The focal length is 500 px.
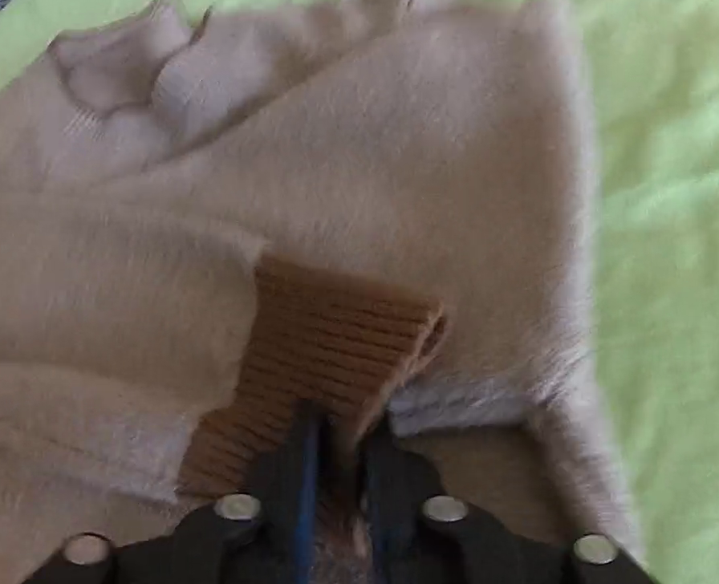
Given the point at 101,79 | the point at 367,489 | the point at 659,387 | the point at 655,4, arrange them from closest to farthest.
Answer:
the point at 367,489, the point at 659,387, the point at 655,4, the point at 101,79

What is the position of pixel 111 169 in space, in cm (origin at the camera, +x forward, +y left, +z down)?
(21.9, 12.4, -6.1)

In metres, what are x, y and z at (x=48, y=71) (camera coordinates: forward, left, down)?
(0.255, 0.204, -0.146)

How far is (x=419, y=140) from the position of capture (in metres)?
0.155

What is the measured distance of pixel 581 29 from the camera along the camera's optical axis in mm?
175

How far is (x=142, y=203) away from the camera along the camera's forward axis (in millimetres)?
186

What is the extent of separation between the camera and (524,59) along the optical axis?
150 mm

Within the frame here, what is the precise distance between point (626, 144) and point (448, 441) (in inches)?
4.56

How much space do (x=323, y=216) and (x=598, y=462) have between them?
0.353 ft

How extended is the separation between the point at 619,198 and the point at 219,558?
0.147m

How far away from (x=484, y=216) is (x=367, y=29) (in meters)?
0.107

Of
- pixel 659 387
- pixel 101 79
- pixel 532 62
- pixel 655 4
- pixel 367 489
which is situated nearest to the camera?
pixel 367 489

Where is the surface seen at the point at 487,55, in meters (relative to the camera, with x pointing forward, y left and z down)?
(0.156, -0.046, -0.083)

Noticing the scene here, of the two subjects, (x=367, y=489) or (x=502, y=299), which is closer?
(x=367, y=489)

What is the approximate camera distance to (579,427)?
10.4 centimetres

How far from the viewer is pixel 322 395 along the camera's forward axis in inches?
4.50

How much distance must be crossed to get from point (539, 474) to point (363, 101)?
132mm

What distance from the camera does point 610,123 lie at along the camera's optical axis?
6.02 inches

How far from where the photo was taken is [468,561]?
0.217ft

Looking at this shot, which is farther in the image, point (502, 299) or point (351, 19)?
point (351, 19)

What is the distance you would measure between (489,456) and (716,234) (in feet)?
0.326

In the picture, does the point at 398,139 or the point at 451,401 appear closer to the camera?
the point at 451,401

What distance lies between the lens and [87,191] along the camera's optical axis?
0.210m
